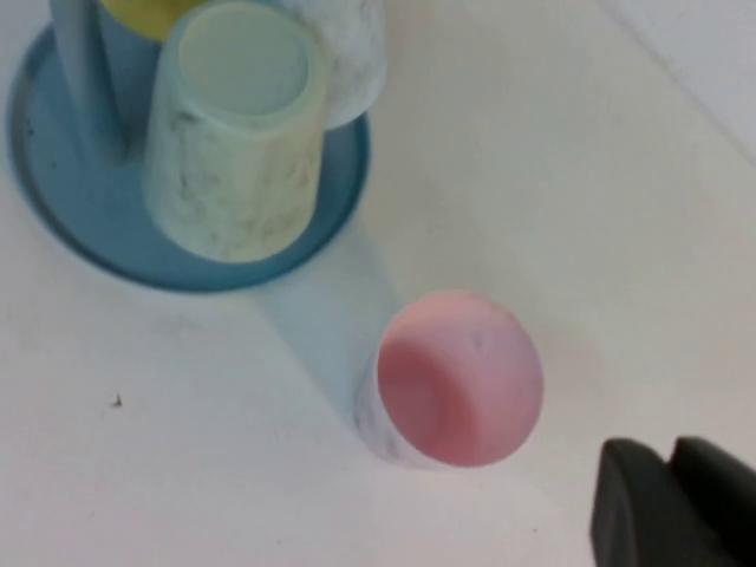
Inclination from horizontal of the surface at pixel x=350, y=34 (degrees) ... 66
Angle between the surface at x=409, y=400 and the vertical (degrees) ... 79
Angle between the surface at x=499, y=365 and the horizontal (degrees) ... 79
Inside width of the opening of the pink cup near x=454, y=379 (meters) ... 0.073
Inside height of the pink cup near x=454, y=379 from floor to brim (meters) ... 0.077
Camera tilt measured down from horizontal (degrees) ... 66
